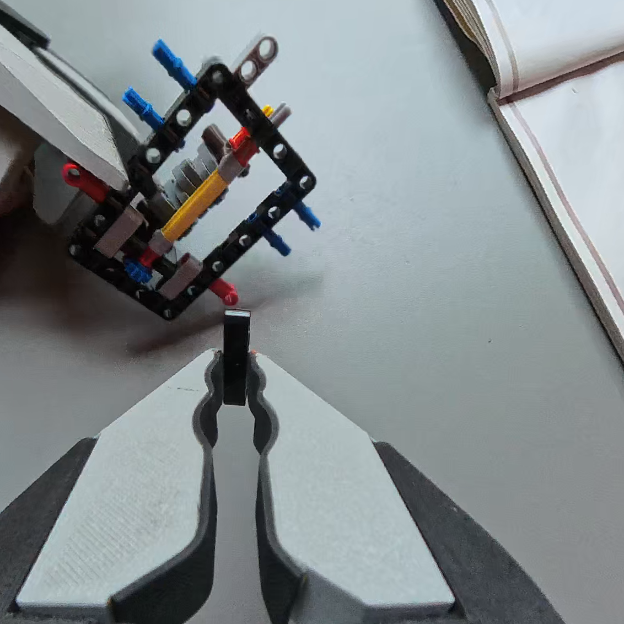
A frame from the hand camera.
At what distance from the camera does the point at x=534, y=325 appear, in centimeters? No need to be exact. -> 21 centimeters
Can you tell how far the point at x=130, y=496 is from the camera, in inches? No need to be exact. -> 3 inches
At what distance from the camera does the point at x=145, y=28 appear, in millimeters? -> 284 millimeters
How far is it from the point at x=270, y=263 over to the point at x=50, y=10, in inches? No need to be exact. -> 9 inches
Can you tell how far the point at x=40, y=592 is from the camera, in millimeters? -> 52 millimeters
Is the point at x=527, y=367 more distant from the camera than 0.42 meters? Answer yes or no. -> no
